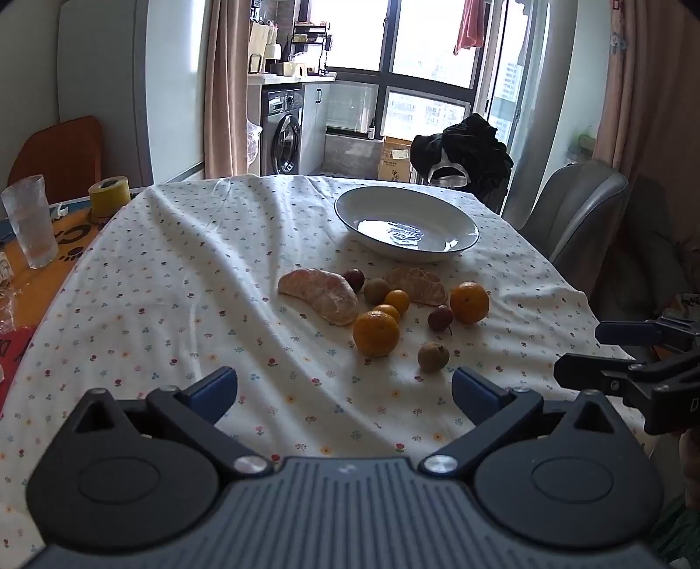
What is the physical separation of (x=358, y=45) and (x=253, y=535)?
10.407ft

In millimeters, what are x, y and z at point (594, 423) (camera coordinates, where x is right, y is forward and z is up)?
(71, 67, -37)

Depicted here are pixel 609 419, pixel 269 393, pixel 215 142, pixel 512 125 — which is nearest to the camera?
pixel 609 419

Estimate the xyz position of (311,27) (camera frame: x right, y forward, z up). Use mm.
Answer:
(-307, 2145, 2325)

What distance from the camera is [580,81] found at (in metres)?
0.879

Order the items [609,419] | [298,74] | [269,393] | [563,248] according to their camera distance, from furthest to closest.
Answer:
1. [298,74]
2. [563,248]
3. [269,393]
4. [609,419]

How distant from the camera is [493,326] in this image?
334 mm

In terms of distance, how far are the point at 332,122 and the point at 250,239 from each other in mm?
2774

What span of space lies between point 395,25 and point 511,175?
192.0 centimetres

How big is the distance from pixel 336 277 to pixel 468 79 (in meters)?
2.851

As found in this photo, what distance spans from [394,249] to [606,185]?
103.0 centimetres

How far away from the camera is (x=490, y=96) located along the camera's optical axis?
1906mm

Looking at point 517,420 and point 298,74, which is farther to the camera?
point 298,74

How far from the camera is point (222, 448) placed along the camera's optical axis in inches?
2.48

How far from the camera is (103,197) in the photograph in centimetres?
43.5

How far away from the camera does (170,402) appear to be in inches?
3.10

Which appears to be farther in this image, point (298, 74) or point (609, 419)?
point (298, 74)

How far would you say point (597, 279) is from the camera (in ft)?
3.829

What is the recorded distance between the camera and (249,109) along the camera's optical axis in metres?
1.476

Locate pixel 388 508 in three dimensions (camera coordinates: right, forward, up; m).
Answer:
(0.007, 0.048, -0.038)

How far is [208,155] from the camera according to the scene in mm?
1170

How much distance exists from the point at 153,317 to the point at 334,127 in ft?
9.636
